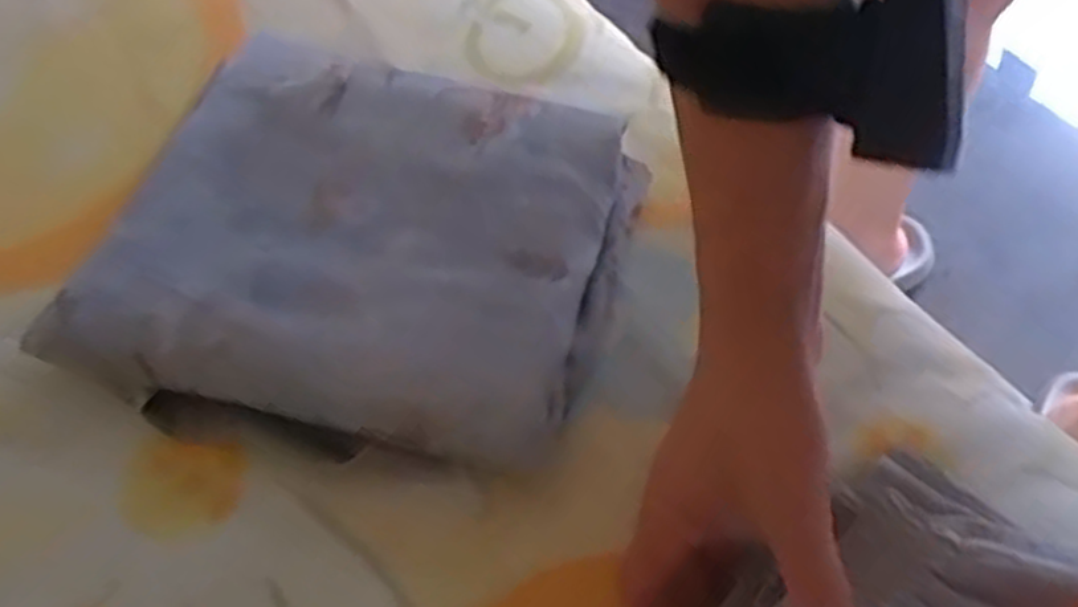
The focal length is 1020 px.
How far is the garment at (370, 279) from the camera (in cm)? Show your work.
Edge pixels: (127, 203), (614, 315)
True size ≈ 25.6 cm
Size in pixels = √((614 − 127)² + (315 − 203)²) = 500 px
Distance from the camera = focal length × true size / size in pixels = 1020 × 25.6 / 500 = 52.2 cm
